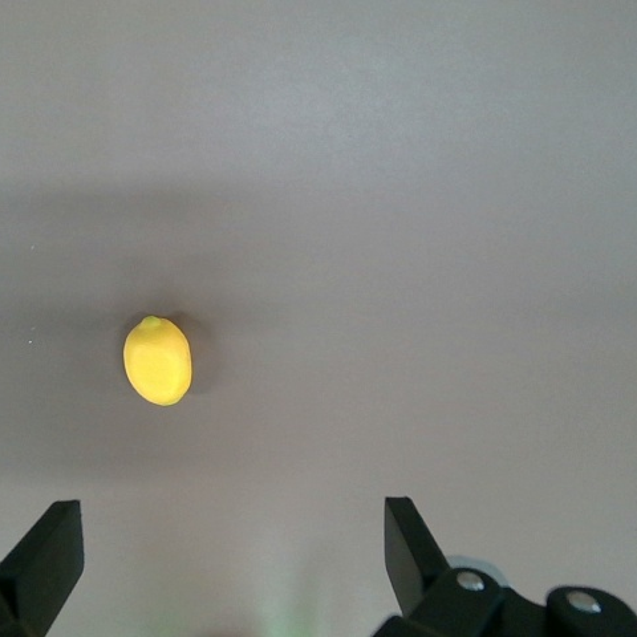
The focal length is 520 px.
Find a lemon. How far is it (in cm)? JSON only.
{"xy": [155, 351], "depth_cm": 48.0}
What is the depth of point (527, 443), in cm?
58.2
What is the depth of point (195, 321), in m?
0.53
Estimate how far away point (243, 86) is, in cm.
45.4
